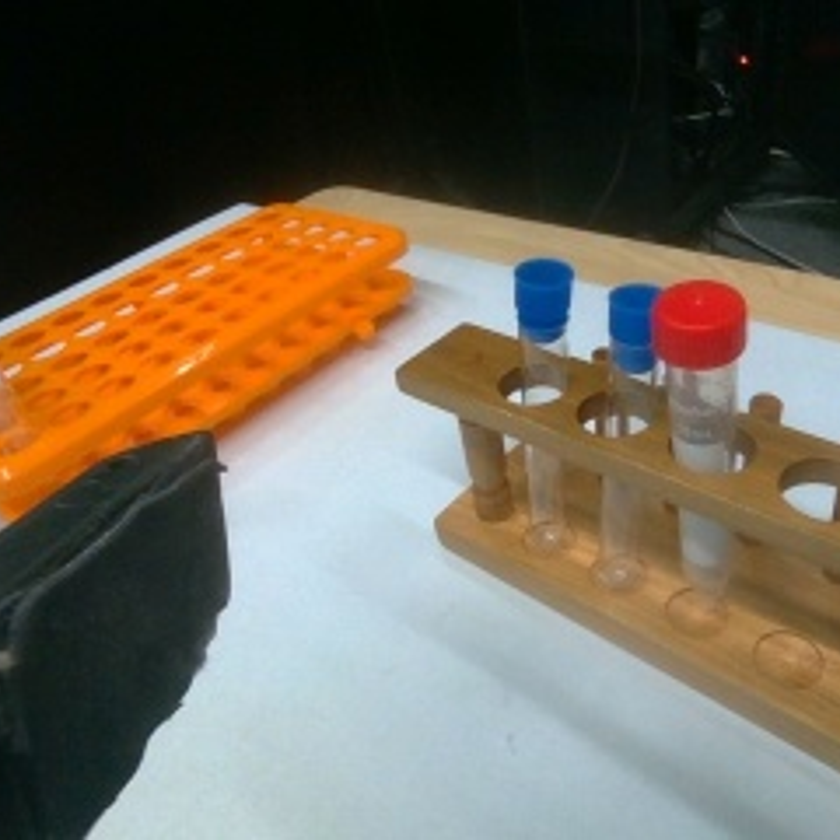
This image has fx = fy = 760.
**If I drag the red cap at <701, 313> straight toward the ribbed blue plastic cap at <540, 274>, which way does it move in the image, left or right?**
left

**Which sideways nudge to the ribbed blue plastic cap at <540, 274> is the risky one with the red cap at <701, 313> nearby, right or left from the camera's view?**
right

**One statement says the orange rack at <148, 358> is right of the image centre; another says it is left. Which should be rejected, the first or the second?**
the first

